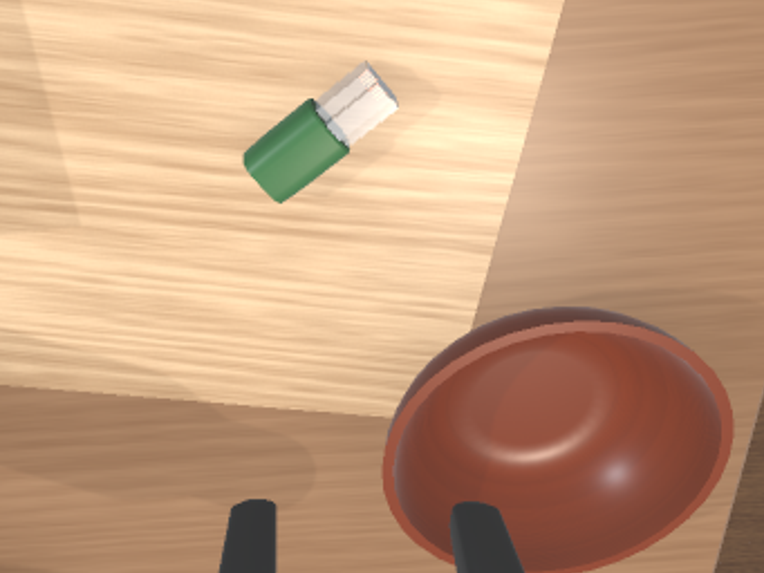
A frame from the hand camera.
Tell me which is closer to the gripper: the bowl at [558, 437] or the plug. The plug.
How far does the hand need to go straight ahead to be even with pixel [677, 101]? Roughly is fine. About 13 centimeters.
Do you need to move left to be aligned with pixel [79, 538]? Yes.
